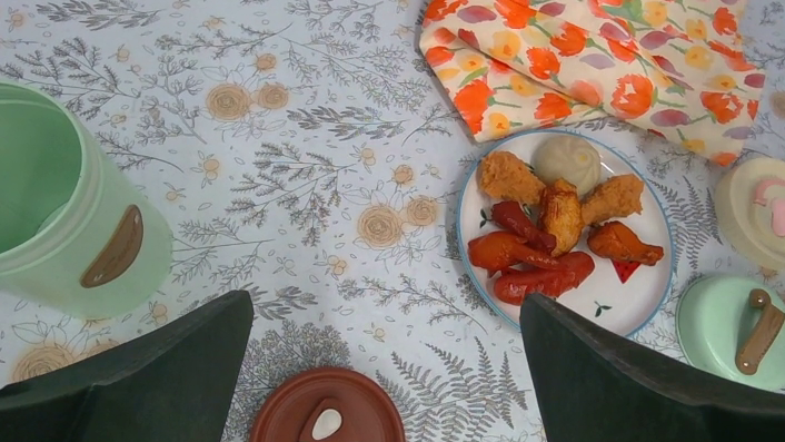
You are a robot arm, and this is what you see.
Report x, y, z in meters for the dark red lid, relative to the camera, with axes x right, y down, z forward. -0.049, 0.145, 0.346
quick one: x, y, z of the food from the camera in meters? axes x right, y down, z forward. 0.144, -0.014, 0.414
